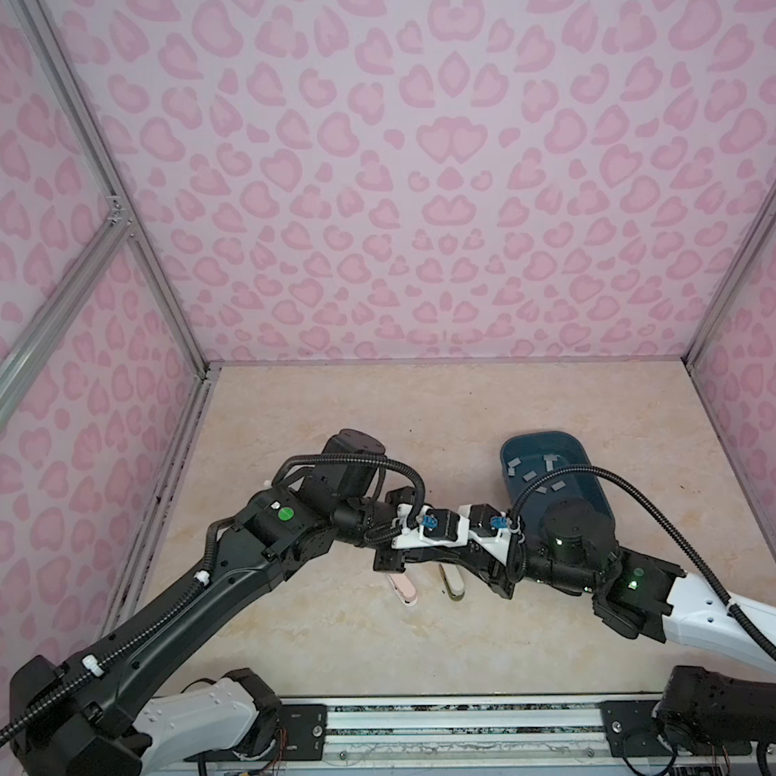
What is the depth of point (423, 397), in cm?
116.9
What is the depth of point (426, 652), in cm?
82.7
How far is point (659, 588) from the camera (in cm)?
55.5
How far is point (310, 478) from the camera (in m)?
0.564
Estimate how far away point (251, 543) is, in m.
0.493
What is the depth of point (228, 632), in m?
0.845
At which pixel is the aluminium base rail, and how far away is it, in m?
(640, 733), 0.744 m
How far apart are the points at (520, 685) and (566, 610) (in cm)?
14.6
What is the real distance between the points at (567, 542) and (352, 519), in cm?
23.9
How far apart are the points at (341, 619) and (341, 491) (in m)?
0.400
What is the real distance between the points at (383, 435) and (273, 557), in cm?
62.0
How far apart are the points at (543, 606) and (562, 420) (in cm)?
41.6
